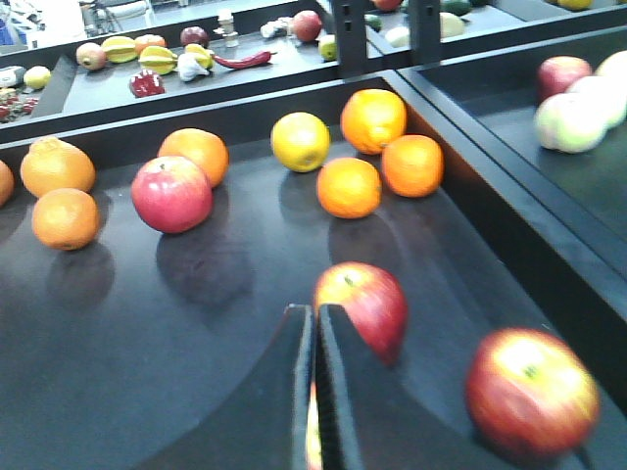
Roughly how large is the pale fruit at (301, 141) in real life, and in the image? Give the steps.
Actual span ~ 8.5 cm
Opposite edges: (270, 141), (330, 141)
Span in pixels = 330 - 270 = 60 px
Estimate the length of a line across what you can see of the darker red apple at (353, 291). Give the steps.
Actual span ~ 7.8 cm
Opposite edges: (325, 270), (404, 331)
Span in pixels = sqrt((404 - 325)**2 + (331 - 270)**2) = 100 px
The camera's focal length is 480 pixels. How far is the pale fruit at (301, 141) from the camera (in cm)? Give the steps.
Depth = focal length * actual span / span in pixels = 480 * 8.5 / 60 = 68.0 cm
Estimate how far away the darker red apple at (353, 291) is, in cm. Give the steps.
Depth = focal length * actual span / span in pixels = 480 * 7.8 / 100 = 37.4 cm
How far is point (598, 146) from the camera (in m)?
0.650
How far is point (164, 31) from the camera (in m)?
1.475
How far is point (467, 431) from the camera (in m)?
0.346
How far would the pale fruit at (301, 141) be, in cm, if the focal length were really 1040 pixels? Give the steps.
Depth = focal length * actual span / span in pixels = 1040 * 8.5 / 60 = 147.3 cm
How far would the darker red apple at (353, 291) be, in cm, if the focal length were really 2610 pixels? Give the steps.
Depth = focal length * actual span / span in pixels = 2610 * 7.8 / 100 = 203.6 cm
